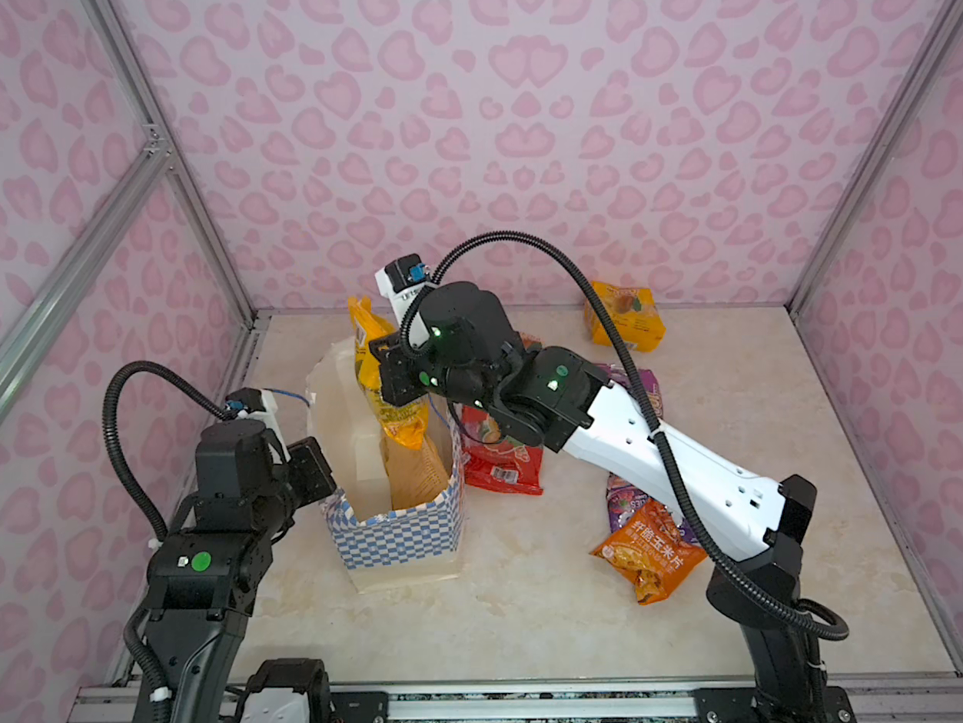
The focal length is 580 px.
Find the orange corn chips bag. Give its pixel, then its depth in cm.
(650, 548), 85.1 cm
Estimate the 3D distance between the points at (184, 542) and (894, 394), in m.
1.091
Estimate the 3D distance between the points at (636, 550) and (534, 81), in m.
0.741
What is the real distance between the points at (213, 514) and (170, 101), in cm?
72.3
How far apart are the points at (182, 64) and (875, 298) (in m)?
1.218
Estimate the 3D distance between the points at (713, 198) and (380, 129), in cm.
61.2
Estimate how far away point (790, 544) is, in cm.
45.5
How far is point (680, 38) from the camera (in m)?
0.868
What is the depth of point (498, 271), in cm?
118.8
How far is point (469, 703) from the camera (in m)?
0.776
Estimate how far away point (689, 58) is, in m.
0.882
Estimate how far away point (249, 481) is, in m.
0.530
